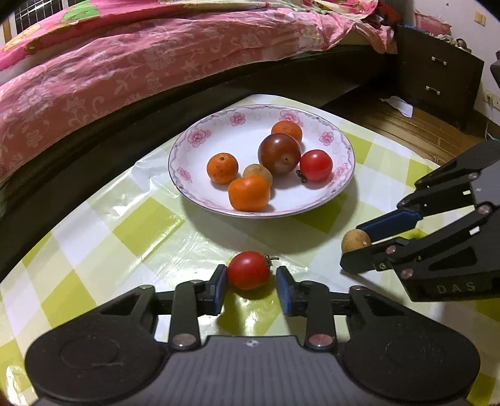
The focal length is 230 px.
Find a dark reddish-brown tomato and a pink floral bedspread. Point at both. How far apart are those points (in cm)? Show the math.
Dark reddish-brown tomato: at (279, 153), depth ≈ 19.9 cm
Pink floral bedspread: at (125, 62), depth ≈ 19.5 cm
Gap across the image ≈ 20.9 cm
Depth gap = 19.9 - 19.5 = 0.4 cm
Distance = sqrt(gap across the image^2 + depth gap^2) = sqrt(20.9^2 + 0.4^2) = 20.9 cm
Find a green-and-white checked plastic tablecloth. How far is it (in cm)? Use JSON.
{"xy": [94, 247], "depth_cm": 18.2}
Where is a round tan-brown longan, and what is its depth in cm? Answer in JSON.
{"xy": [355, 241], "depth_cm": 15.3}
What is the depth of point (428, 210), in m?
0.131
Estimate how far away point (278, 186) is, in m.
0.216
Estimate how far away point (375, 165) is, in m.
0.238
